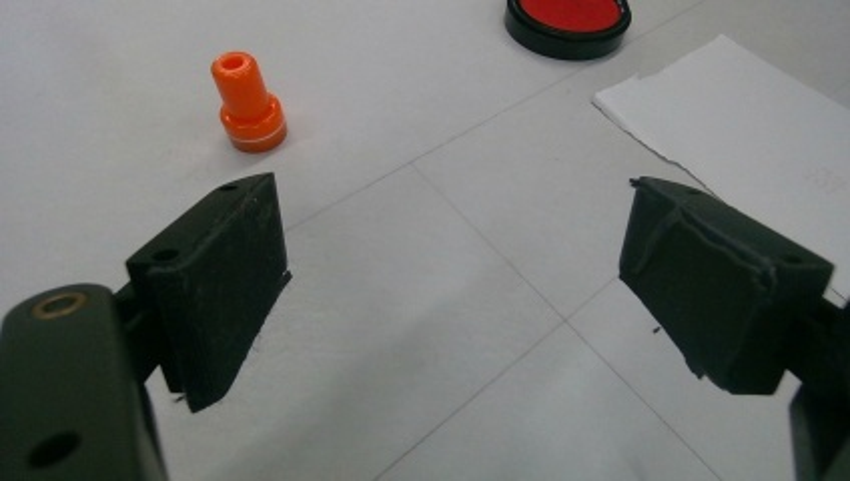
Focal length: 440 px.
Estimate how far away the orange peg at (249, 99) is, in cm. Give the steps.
Physical span ≈ 2.3 cm
Edge pixels: (220, 115), (267, 91)
Span in pixels = √((267 − 220)² + (115 − 91)²) = 53 px
Distance = focal length × physical span / span in pixels = 440 × 2.3 / 53 = 19.1 cm
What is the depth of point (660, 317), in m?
0.089
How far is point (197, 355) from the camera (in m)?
0.070
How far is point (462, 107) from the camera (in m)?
0.210
